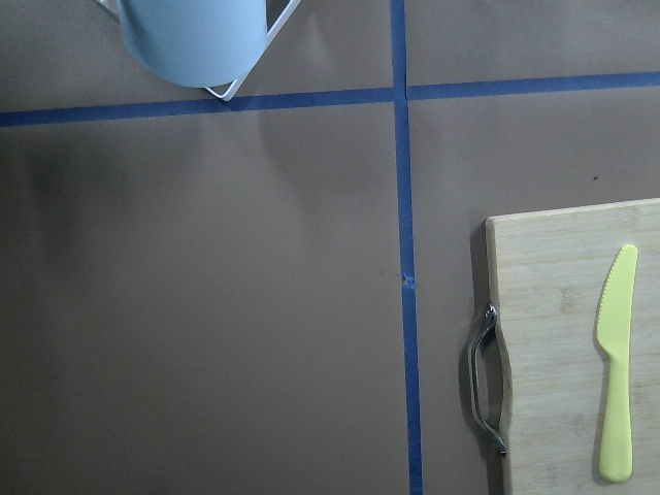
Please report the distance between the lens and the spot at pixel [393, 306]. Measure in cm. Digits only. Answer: 35.1
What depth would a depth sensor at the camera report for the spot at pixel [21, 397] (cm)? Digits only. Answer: 35.8
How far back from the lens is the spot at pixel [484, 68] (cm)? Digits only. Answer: 33.2
